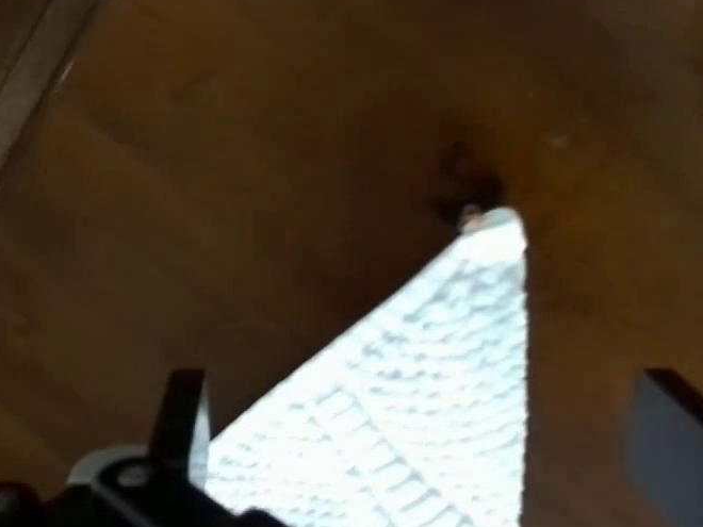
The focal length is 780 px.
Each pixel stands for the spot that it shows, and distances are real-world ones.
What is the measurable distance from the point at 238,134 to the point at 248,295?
46 mm

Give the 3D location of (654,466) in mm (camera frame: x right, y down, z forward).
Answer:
(58, 39, 155)

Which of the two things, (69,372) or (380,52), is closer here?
(380,52)

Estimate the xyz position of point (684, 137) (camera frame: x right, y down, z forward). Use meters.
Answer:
(0.082, -0.031, 0.205)

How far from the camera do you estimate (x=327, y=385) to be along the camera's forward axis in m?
0.221

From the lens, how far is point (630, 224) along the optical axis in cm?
20.9

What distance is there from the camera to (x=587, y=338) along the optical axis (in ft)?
0.703

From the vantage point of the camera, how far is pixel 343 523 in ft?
0.736

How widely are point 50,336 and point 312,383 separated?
0.085 m

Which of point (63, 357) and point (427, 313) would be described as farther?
point (63, 357)

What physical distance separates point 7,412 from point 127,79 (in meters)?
0.113

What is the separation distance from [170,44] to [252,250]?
62mm

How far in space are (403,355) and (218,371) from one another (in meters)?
0.055

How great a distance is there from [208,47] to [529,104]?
0.288ft

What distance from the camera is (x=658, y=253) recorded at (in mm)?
209

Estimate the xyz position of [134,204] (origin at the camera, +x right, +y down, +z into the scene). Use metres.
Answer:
(-0.064, -0.017, 0.226)

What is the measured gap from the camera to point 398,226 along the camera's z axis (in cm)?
21.7

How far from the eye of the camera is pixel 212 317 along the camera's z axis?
0.227m

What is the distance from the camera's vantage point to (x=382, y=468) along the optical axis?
221 mm

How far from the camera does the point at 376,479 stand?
221 mm

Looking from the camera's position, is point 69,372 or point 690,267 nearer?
point 690,267
